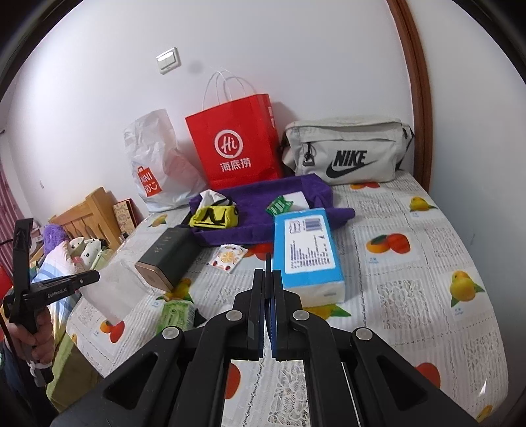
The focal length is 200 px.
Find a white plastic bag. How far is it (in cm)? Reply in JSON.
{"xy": [167, 180], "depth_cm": 54.7}
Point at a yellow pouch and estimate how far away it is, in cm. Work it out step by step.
Pixel: (209, 217)
Edges: (190, 218), (238, 216)
Size in pixels = √((238 - 190)² + (218 - 216)²) = 48 px
Real size ≈ 11.4 cm
Distance from the camera = focal length × real size / size in pixels = 200 × 11.4 / 48 = 47.5 cm
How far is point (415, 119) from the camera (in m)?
0.48
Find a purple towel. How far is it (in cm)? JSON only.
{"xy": [254, 229], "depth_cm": 38.5}
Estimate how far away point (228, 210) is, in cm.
45.6
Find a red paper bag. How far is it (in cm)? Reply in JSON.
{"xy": [234, 135], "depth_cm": 51.6}
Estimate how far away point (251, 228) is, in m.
0.39
